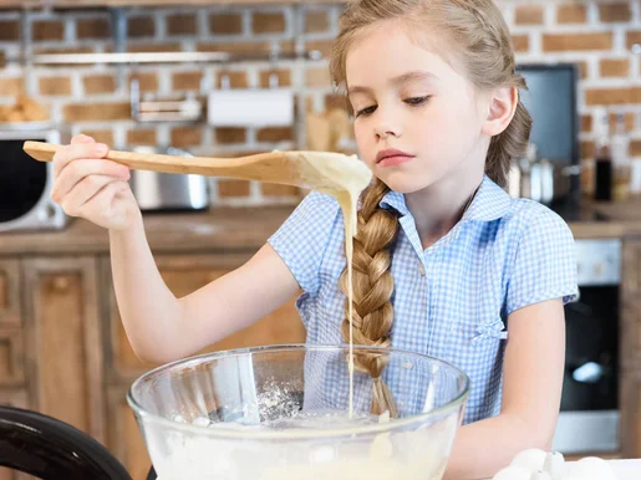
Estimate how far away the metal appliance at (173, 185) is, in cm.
286.9
